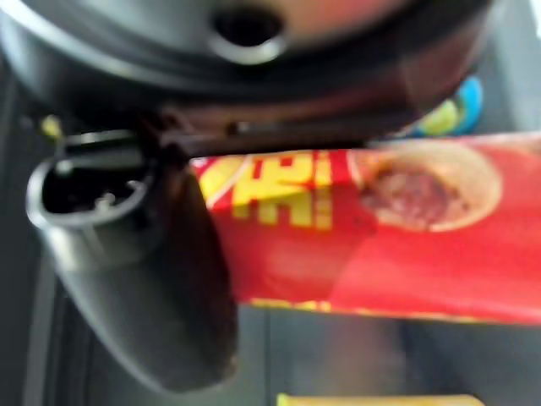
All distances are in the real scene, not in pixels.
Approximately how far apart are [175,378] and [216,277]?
34 millimetres

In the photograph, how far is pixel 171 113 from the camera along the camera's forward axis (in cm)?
5.1

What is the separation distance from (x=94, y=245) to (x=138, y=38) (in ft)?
0.126

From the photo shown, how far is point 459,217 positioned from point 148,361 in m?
0.095

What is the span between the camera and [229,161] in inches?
3.03

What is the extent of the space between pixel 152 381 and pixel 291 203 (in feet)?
0.217

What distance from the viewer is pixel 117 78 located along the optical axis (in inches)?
1.76

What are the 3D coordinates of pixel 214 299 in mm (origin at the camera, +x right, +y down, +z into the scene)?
(-15, 24, 70)

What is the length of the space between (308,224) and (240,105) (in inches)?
1.51

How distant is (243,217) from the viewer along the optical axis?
7.4 cm

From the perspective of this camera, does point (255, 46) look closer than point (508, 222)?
Yes

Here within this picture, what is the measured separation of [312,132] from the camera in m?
0.059

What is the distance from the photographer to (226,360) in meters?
0.080

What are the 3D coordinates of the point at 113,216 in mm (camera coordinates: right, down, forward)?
(-29, 1, 47)

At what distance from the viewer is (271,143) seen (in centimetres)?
6.2

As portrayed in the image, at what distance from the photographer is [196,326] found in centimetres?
6.7

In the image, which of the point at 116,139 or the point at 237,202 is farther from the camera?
the point at 237,202

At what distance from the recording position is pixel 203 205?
0.217ft

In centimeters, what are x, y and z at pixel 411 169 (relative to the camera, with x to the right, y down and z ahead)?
(4.3, -1.3, 7.8)

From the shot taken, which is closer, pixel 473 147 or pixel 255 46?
pixel 255 46

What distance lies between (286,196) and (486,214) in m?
0.058
